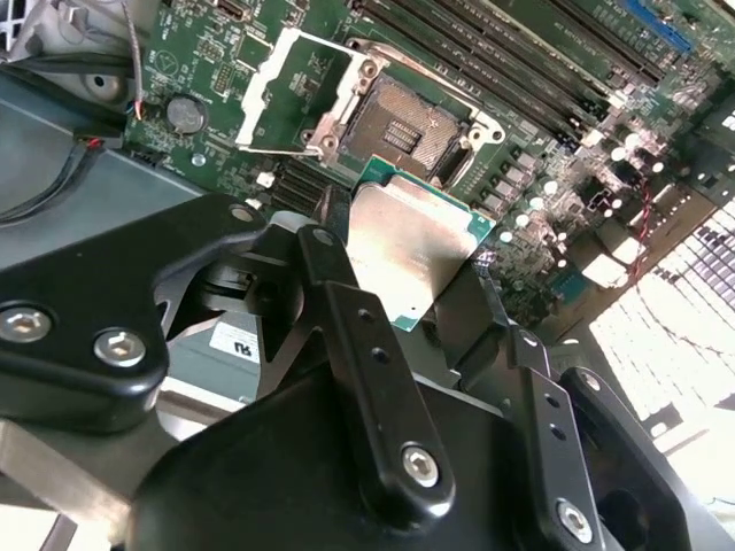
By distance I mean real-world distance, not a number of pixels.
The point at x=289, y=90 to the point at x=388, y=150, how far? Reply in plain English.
Straight-line distance, the point at x=289, y=90 to the point at x=388, y=150: 6.5 centimetres.

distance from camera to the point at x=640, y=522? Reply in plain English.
The point at x=640, y=522 lies at roughly 8.8 centimetres from the camera.

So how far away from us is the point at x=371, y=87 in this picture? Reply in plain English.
The point at x=371, y=87 sits 24.4 centimetres from the camera.

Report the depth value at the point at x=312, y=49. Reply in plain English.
Along the camera's viewing axis, the point at x=312, y=49 is 23.9 centimetres out.

